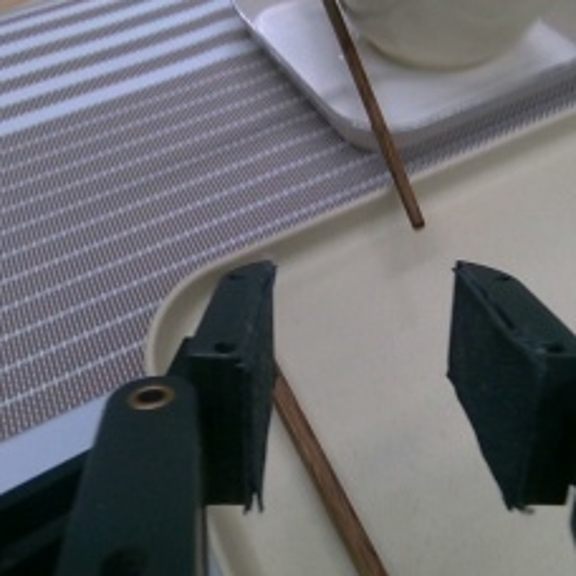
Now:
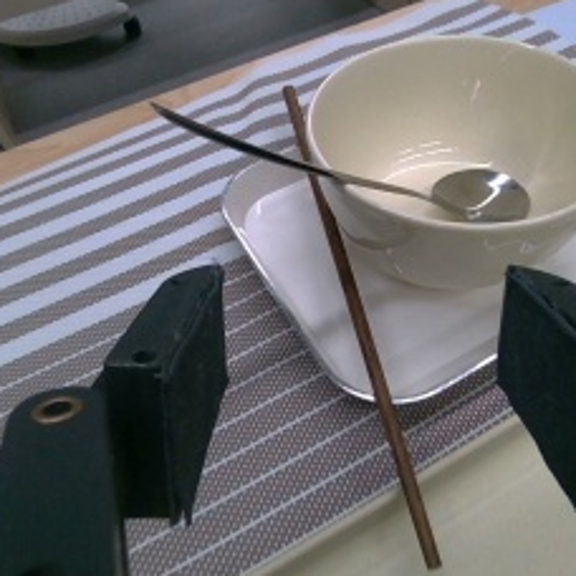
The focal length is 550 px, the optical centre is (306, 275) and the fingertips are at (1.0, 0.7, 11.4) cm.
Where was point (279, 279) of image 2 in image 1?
[289, 60]
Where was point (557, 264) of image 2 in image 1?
[535, 52]
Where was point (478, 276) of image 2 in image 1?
[464, 50]
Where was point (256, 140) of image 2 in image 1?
out of view
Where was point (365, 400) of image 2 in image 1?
[365, 149]
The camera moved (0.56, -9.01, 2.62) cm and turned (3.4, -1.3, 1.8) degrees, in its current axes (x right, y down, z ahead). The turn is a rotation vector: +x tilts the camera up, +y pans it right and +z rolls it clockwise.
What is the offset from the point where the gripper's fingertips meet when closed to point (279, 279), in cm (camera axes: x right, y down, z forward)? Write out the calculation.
Match in image 1: (289, 60)
Lens distortion: small
With the camera's turn undone = (289, 60) rotated by (-3.4, 1.3, -1.8) degrees = (296, 97)
Parallax in y = 97 - 279 = -182 px
Pixels from centre = 97 - 275 = -178 px
Depth = (focal length * move down - pixels from centre * move ahead) / parallax = (550 * (-9.01) - (-178) * 2.62) / (-182) = (-4955.5 - (-466.36)) / (-182) = -4489.14 / (-182) = 24.7 cm
Right of the camera = (x - centre x) * depth / focal length = (279 - 306) * 24.7 / 550 = -1.2 cm
Down from the camera = (y - centre y) * depth / focal length = (279 - 275) * 24.7 / 550 = 0.2 cm
Offset = (right, down, depth) - fingertips = (-1.2, 0.2, 24.7) - (1.0, 0.7, 11.4) = (-2.2, -0.5, 13.3) cm
Is that point where the fingertips would close? no
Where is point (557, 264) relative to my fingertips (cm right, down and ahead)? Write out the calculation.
Match in image 1: (535, 52)
Lens distortion: small
With the camera's turn undone = (535, 52) rotated by (-3.4, 1.3, -1.8) degrees = (538, 80)
Parallax in y = 80 - 264 = -184 px
Pixels from centre = 80 - 275 = -195 px
Depth = (focal length * move down - pixels from centre * move ahead) / parallax = (550 * (-9.01) - (-195) * 2.62) / (-184) = (-4955.5 - (-510.9)) / (-184) = -4444.6 / (-184) = 24.2 cm
Right of the camera = (x - centre x) * depth / focal length = (557 - 306) * 24.2 / 550 = 11.0 cm
Down from the camera = (y - centre y) * depth / focal length = (264 - 275) * 24.2 / 550 = -0.5 cm
Offset = (right, down, depth) - fingertips = (11.0, -0.5, 24.2) - (1.0, 0.7, 11.4) = (10.0, -1.2, 12.8) cm
Is that point where the fingertips would close? no
